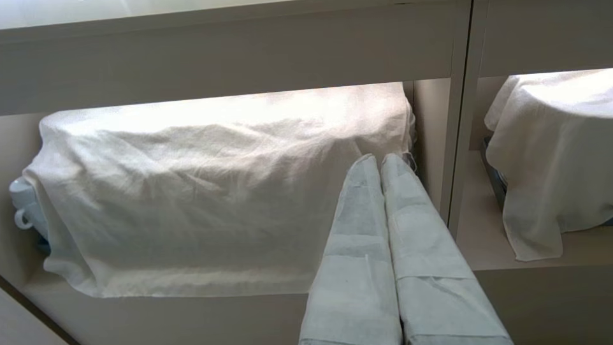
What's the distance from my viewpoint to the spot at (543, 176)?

approximately 69.5 cm

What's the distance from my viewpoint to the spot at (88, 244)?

approximately 85.5 cm

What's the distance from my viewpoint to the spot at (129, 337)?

approximately 96.9 cm

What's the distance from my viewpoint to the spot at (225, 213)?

approximately 78.7 cm

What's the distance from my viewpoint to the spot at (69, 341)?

approximately 98.0 cm

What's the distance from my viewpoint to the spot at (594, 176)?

approximately 66.6 cm

